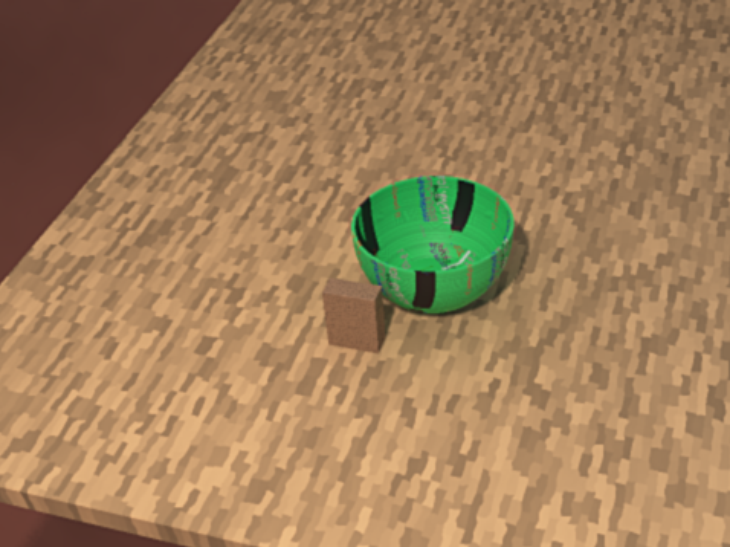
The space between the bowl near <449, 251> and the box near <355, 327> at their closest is 0.012 m.
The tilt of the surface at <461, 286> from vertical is 9°.
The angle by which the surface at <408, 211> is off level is 73°.
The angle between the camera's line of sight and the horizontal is 39°.
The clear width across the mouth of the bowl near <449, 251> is 0.161 m.
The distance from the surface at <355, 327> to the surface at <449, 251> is 0.177 m.
